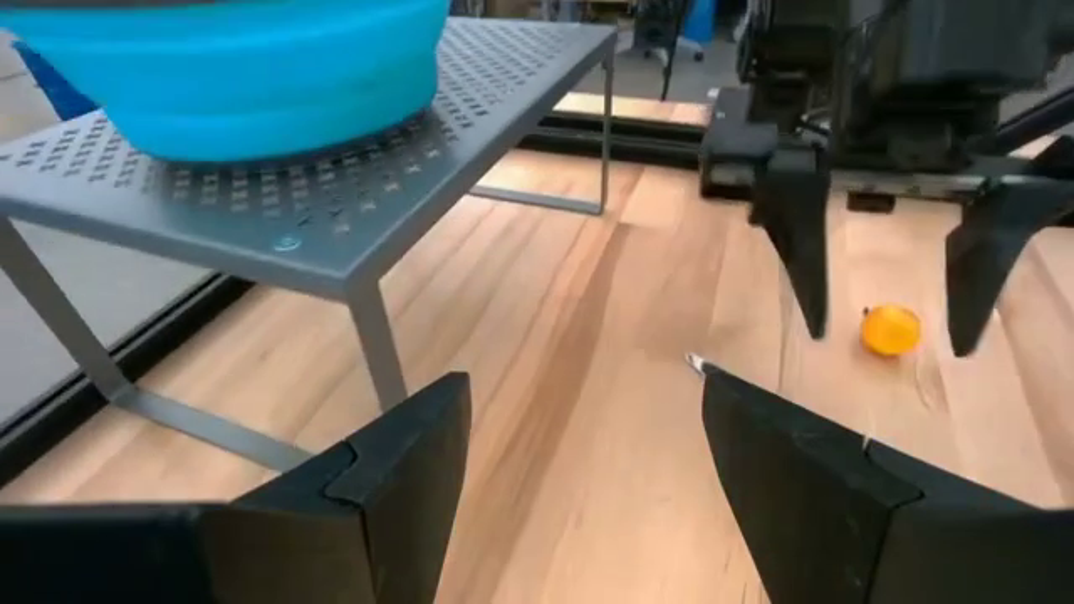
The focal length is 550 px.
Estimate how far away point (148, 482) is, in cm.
28.7
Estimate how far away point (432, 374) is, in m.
0.341
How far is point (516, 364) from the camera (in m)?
0.347
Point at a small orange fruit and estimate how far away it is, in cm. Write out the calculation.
Location: (891, 329)
Endpoints: (890, 304), (890, 356)
Size in the image = 356 - 304 = 52 px
Physical size ~ 3.2 cm
Depth = focal length * physical size / size in the image = 550 * 3.2 / 52 = 33.8 cm
